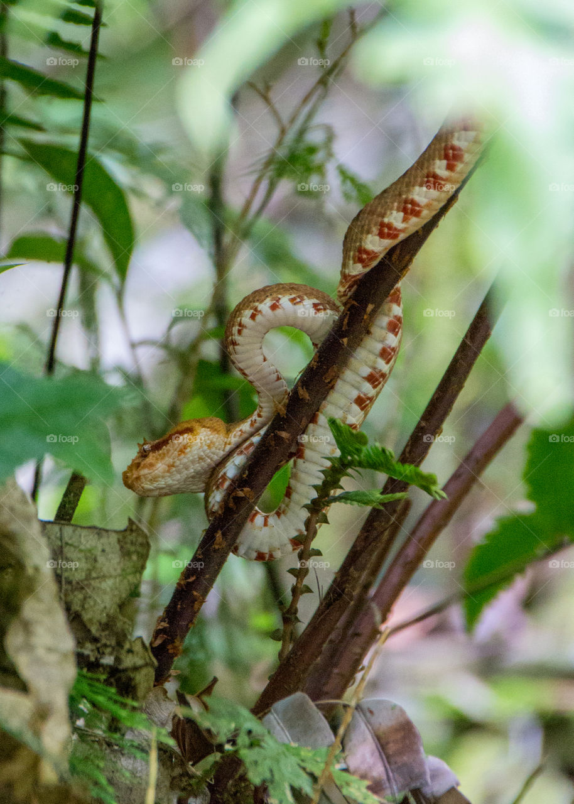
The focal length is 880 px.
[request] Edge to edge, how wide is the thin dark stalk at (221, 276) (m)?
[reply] Approx. 0.004 m.
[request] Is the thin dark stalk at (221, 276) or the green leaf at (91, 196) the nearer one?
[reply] The green leaf.
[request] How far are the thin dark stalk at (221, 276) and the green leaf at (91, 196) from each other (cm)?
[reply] Approx. 8.9 cm.
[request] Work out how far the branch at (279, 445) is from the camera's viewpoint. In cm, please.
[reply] Approx. 22.7 cm.
